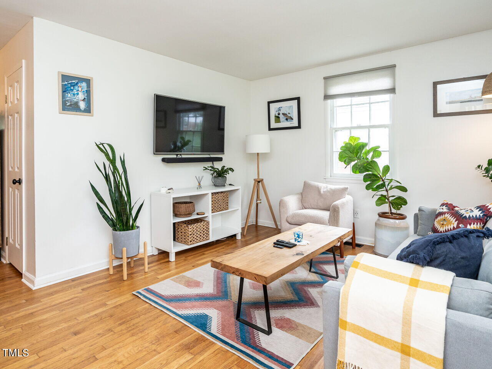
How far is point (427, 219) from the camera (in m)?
2.863
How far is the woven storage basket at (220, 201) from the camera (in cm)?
415.2
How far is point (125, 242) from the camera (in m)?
3.010
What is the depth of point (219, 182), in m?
4.285
